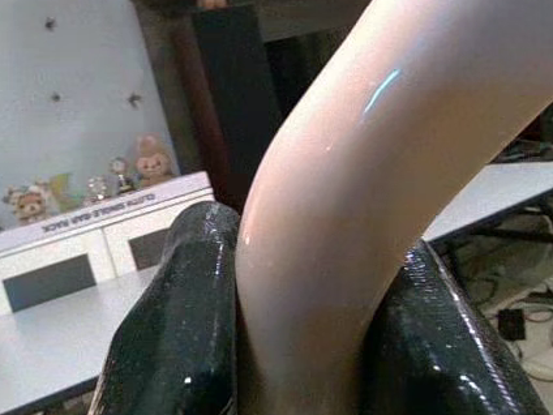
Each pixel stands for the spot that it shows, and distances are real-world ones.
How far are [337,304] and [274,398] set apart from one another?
0.059 feet

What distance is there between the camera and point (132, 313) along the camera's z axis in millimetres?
65

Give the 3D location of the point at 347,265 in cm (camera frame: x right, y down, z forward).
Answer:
(0.8, 0.7, 6.3)

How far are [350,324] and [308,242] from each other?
1.3cm

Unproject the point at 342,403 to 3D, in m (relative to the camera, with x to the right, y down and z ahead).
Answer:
(0.009, 0.027, 0.074)

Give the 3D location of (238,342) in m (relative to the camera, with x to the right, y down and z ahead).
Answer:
(-0.005, 0.018, 0.070)

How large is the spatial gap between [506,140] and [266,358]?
40mm

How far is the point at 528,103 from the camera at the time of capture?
6.4 cm

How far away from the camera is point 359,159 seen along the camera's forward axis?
5.9 centimetres

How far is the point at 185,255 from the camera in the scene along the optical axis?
0.232ft

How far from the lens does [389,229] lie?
62 millimetres

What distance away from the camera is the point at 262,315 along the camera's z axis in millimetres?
66

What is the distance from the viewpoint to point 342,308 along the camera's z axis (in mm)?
65

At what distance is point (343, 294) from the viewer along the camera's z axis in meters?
0.064

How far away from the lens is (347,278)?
0.208ft
